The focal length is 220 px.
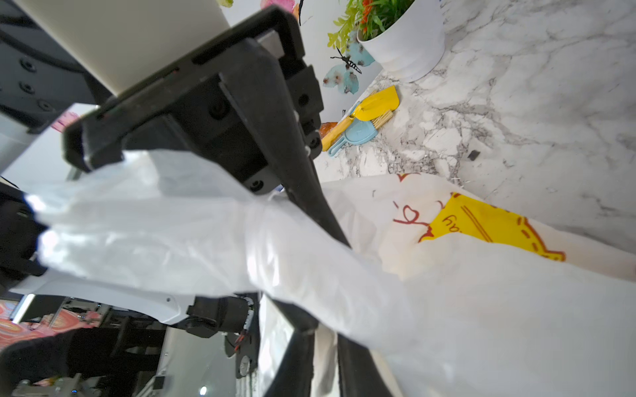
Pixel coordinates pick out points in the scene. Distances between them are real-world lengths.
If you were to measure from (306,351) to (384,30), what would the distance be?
405 millimetres

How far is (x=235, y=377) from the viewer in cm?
44.2

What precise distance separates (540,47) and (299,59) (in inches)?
14.17

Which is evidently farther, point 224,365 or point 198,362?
point 198,362

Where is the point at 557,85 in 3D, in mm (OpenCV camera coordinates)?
(267, -117, 249)

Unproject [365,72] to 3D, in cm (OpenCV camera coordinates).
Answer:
(11.6, -29.0, 55.6)

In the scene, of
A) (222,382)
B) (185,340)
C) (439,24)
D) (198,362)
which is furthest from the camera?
(185,340)

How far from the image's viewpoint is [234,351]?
467 mm

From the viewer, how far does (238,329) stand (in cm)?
45.9

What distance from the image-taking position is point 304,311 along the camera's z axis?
0.258 ft

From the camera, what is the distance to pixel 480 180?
26.8 cm

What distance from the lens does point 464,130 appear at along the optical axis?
12.12 inches

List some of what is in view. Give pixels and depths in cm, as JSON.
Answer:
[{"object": "yellow brush", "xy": [372, 107], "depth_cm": 44.0}]

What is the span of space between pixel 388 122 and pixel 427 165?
0.131 m

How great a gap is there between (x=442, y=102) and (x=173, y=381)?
3.013ft

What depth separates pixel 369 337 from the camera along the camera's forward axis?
2.97 inches

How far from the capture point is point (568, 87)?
9.48 inches

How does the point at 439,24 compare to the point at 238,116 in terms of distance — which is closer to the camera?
the point at 238,116
